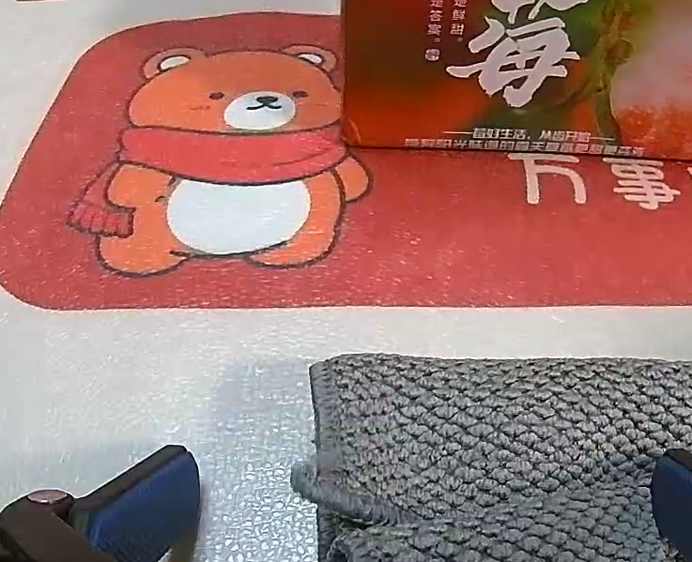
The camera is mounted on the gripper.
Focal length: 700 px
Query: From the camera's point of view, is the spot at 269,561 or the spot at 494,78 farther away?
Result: the spot at 494,78
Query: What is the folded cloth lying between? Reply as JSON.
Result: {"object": "folded cloth", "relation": "between", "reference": "gripper fingers"}
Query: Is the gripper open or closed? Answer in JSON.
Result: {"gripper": "open"}
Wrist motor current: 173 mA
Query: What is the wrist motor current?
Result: The wrist motor current is 173 mA.
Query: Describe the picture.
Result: A grey textured cloth lies between two dark gripper fingers on a white mat with a red panel showing a cartoon bear in a scarf, with a red printed box behind it.
